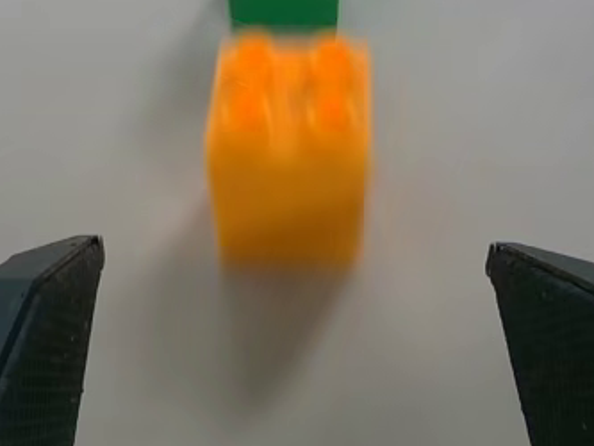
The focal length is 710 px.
Looking through the camera, pixel 332,207 is about 5.9 inches away.
Of pixel 154,250 and pixel 143,88, the more distant from the viewpoint is pixel 143,88.
In this image, the depth of pixel 277,115 is roughly 5.7 inches.
Looking through the camera, pixel 8,311 is about 2.7 inches away.
